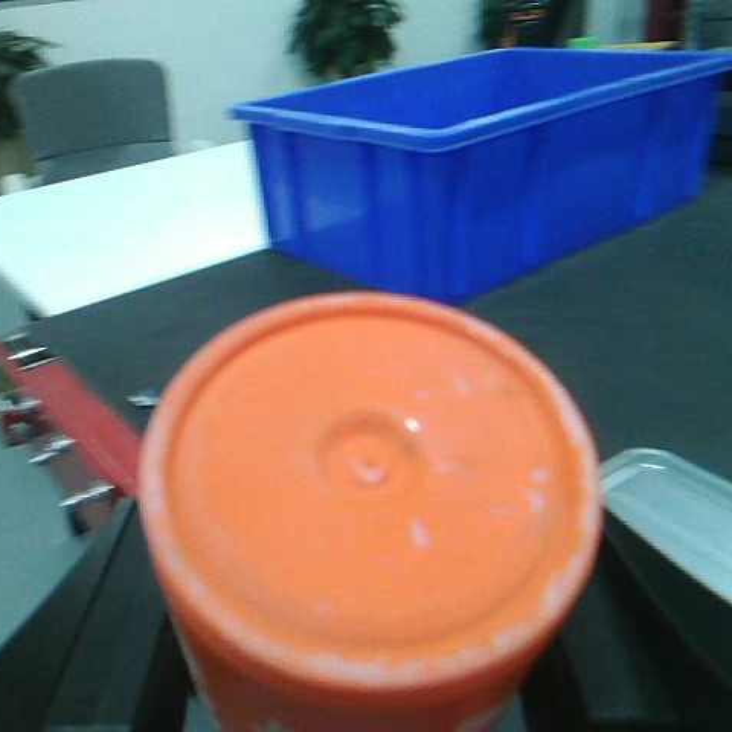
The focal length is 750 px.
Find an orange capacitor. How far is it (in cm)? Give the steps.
Pixel: (369, 488)
Endpoints: (142, 511), (601, 511)
Size in the image = 601 - 142 = 459 px
True size ~ 4.8 cm
Distance = focal length * true size / size in the image = 750 * 4.8 / 459 = 7.8 cm
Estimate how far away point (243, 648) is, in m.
0.069
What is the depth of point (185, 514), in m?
0.078
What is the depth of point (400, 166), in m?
0.690
